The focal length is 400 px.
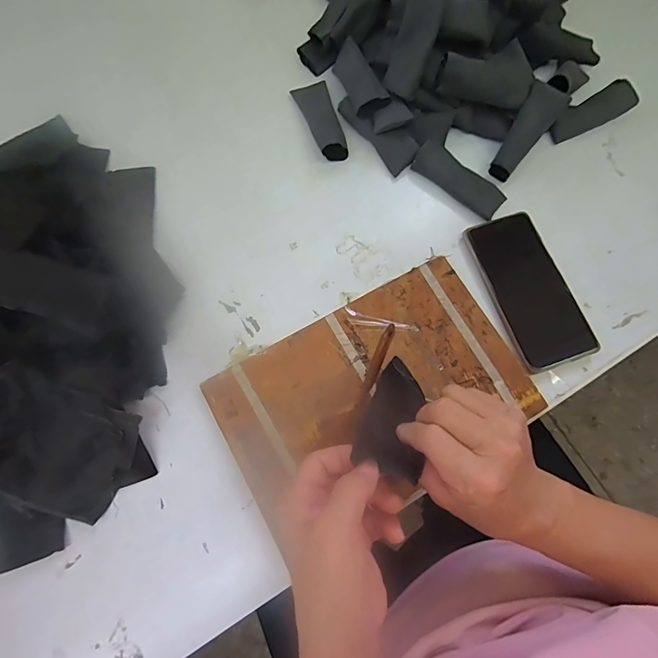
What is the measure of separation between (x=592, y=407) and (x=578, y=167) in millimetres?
930

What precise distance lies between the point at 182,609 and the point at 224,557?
4.9 cm

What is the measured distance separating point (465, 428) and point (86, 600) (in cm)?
34.3

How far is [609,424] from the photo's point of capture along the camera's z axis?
114.5 cm

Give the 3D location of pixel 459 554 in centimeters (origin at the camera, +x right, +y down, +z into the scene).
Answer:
(11.6, 20.1, 35.9)

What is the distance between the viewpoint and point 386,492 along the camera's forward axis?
0.26 metres

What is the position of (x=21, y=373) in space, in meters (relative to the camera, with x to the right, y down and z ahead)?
(-0.254, 0.036, 0.333)

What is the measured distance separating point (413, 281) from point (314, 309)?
0.339 ft

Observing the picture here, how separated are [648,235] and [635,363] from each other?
94.9 cm

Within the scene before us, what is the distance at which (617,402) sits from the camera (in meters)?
1.16

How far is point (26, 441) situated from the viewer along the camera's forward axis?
344 millimetres

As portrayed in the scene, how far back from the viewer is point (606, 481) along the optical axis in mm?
1082

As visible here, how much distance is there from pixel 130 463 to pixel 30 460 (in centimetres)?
8.1

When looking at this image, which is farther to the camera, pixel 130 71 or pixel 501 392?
pixel 130 71

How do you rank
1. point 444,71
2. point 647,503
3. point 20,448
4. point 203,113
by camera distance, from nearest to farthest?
point 20,448 → point 444,71 → point 203,113 → point 647,503

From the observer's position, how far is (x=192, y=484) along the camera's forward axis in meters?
0.36

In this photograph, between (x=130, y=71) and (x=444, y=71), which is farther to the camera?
(x=130, y=71)

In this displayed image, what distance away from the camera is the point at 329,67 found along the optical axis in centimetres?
48.7

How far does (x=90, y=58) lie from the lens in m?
0.52

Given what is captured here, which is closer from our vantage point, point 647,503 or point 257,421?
point 257,421

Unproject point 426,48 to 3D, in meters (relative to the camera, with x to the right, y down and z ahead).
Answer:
(0.101, -0.291, 0.417)

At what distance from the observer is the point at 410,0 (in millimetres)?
398

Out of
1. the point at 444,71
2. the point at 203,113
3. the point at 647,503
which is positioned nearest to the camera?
the point at 444,71
